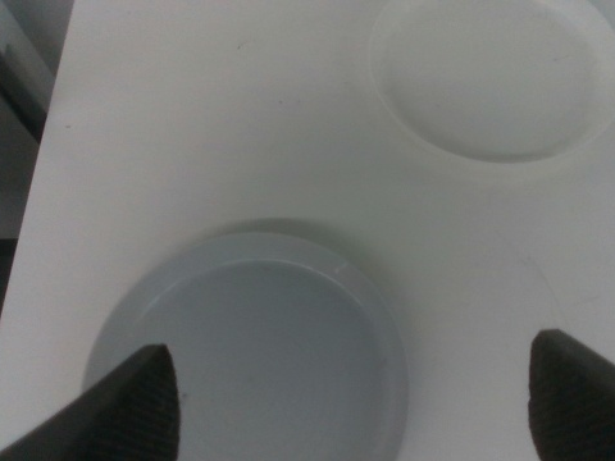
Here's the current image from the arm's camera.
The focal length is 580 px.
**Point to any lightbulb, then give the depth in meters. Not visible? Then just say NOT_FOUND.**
NOT_FOUND

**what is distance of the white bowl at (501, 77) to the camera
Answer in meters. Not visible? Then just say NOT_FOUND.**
The white bowl at (501, 77) sits about 0.437 m away.

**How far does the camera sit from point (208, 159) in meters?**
It's roughly 0.423 m from the lens.

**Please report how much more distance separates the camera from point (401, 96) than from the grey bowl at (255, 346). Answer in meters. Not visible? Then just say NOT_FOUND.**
The gap is 0.079 m.

